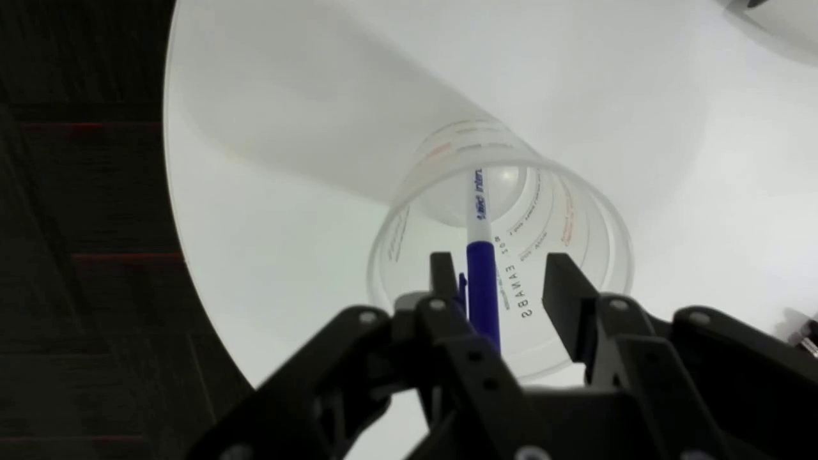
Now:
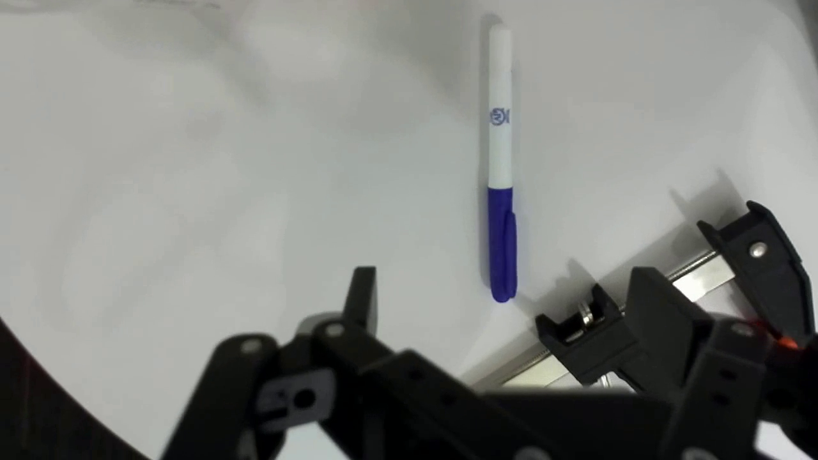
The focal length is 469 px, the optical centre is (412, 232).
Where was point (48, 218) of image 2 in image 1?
hidden
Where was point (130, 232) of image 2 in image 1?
hidden
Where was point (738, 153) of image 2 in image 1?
out of view
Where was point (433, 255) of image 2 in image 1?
hidden
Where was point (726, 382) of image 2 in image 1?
on the gripper
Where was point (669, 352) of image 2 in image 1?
on the gripper
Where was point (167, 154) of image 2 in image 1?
hidden
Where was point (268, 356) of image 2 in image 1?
on the gripper
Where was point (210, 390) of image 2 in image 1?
on the gripper
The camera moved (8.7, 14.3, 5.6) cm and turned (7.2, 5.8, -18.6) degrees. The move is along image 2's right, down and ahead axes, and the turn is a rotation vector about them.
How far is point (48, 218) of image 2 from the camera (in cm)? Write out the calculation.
In image 1: hidden, so can't triangulate
Depth ≈ 25.9 cm
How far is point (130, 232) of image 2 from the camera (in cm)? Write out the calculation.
In image 1: hidden, so can't triangulate
Depth ≈ 26.2 cm
